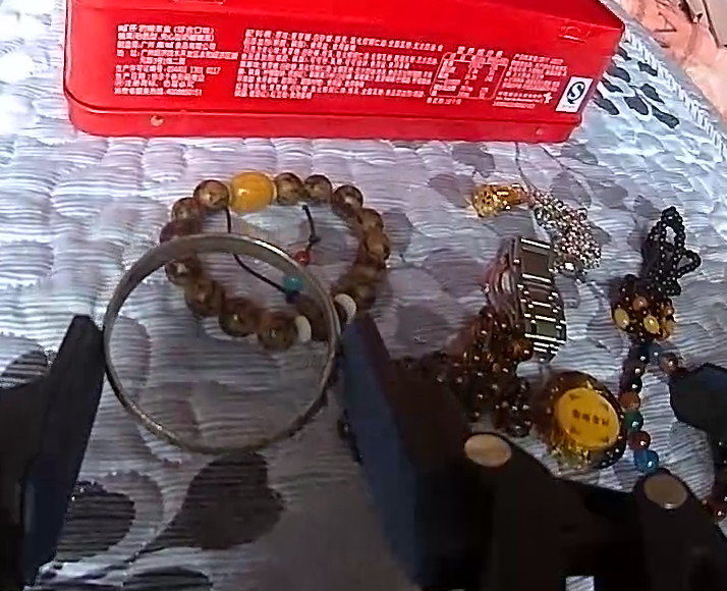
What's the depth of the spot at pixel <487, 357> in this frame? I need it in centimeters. 19.0 cm
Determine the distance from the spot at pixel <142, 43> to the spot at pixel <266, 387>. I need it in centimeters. 11.8 cm
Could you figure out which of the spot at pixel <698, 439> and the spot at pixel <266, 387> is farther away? the spot at pixel <698, 439>
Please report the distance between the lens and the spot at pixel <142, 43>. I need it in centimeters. 18.4 cm
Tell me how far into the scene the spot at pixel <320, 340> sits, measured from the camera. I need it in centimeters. 18.7 cm
